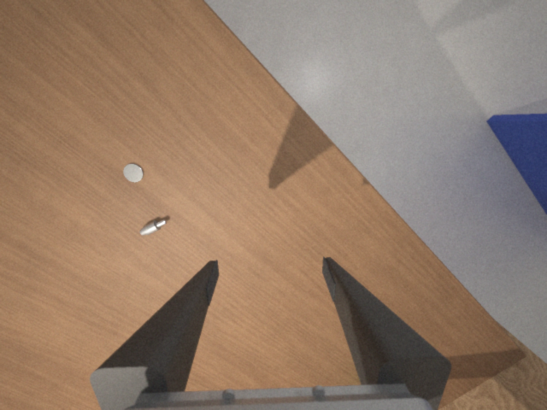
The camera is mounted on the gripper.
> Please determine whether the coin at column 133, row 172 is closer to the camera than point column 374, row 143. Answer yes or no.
yes
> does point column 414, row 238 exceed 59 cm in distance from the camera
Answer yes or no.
no
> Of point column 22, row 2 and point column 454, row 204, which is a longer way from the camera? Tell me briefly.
Point column 454, row 204, it's more distant.
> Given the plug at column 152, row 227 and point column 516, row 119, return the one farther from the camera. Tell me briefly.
Point column 516, row 119 lies farther out.
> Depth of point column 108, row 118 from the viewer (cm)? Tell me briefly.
23.1 cm, roughly.
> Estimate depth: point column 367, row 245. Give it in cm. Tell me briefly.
Estimated at 29.5 cm.
